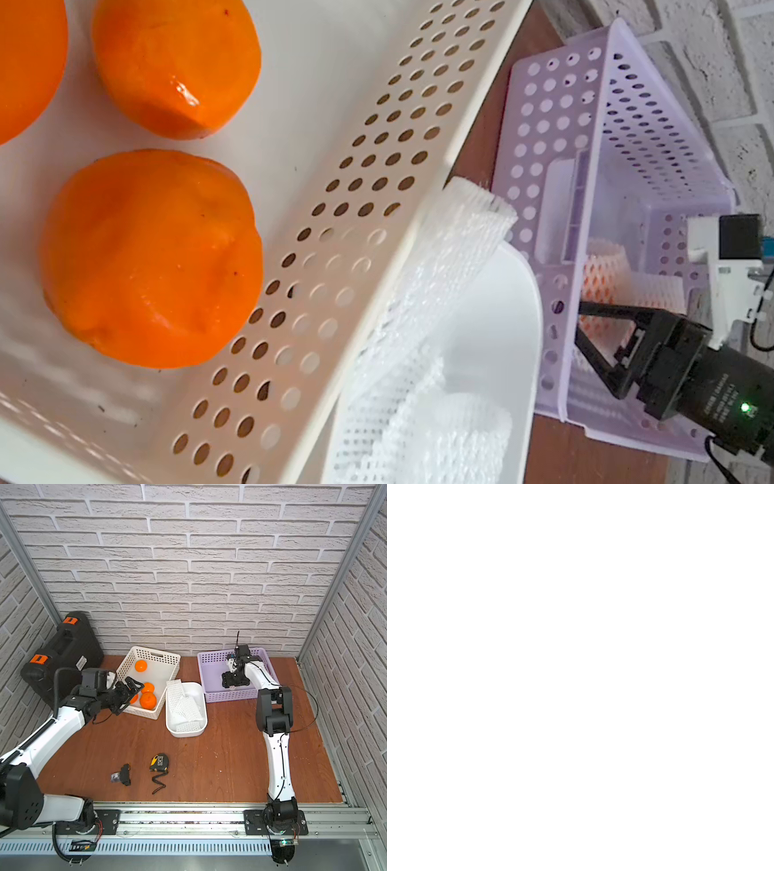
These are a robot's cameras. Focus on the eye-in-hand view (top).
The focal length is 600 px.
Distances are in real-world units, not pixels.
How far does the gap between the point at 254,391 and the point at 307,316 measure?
3.5cm

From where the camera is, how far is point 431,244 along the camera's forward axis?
24.9cm

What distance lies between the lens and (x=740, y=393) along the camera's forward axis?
1.364 feet

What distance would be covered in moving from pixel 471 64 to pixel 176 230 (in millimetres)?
175

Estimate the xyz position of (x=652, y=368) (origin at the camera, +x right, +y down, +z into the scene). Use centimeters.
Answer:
(18.8, 8.5, 43.4)

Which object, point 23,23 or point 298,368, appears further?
point 298,368

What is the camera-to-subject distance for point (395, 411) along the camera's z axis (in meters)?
0.279

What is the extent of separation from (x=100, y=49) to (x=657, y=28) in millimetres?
470

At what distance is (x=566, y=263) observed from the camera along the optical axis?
373 millimetres

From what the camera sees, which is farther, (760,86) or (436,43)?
(760,86)

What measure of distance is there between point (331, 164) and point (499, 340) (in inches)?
5.86

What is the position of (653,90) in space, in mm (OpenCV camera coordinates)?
(203, -108, 473)

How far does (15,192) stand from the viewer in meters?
0.211

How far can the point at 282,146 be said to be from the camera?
298 millimetres

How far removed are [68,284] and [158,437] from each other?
0.086 metres

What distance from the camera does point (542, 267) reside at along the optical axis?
1.267ft

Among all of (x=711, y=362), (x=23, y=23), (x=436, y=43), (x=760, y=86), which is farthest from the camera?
(x=760, y=86)

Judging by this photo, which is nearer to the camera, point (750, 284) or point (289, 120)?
point (289, 120)

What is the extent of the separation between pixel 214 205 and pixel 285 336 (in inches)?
2.67

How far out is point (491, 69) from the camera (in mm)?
290

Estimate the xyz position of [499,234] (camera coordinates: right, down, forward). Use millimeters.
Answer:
(51, -3, 276)

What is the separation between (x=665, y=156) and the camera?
0.569 meters

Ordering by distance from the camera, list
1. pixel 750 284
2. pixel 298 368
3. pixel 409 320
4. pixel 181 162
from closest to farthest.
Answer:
1. pixel 181 162
2. pixel 298 368
3. pixel 409 320
4. pixel 750 284
